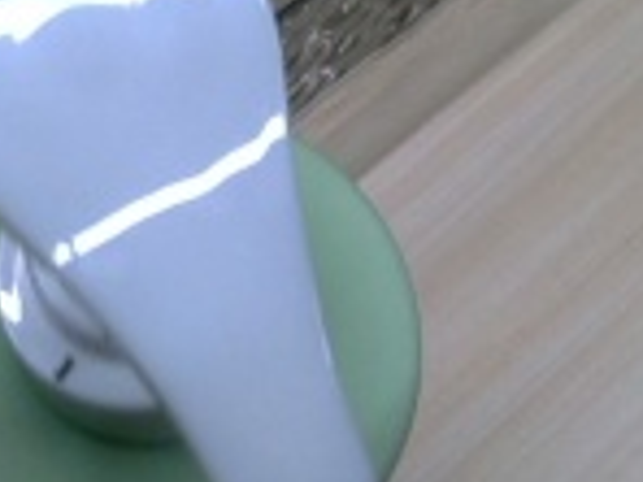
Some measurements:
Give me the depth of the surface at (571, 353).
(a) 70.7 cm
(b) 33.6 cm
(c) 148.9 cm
(b) 33.6 cm
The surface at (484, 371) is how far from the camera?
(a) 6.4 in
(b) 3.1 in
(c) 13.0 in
(c) 13.0 in
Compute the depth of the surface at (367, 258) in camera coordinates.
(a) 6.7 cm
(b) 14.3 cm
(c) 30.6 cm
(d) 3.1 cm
(b) 14.3 cm
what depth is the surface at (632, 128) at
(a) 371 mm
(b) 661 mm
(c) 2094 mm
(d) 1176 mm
(a) 371 mm
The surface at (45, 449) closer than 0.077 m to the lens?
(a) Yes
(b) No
(b) No
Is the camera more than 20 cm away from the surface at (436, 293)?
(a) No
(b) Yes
(b) Yes
